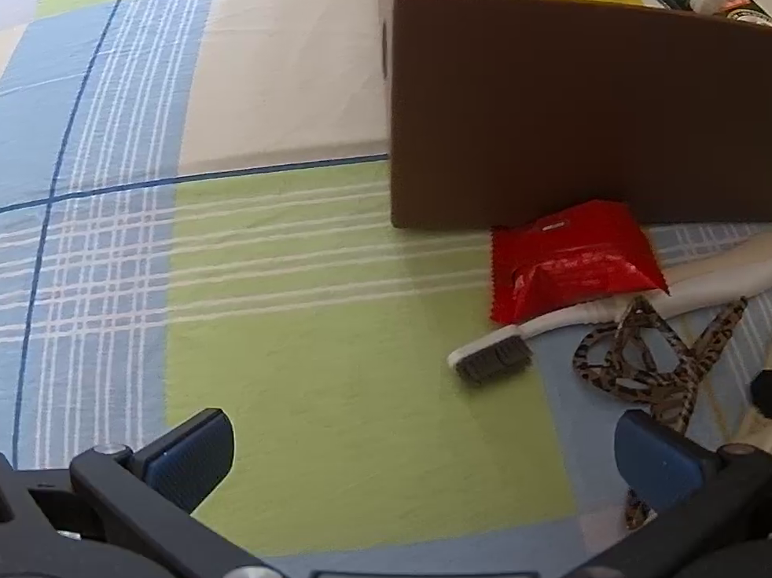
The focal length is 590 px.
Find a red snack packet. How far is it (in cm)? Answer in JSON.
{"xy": [587, 251], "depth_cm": 21.7}
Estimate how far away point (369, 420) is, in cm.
21.1
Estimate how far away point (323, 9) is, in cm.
32.8
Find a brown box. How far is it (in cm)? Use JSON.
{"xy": [526, 106], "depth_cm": 18.8}
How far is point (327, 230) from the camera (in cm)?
25.2
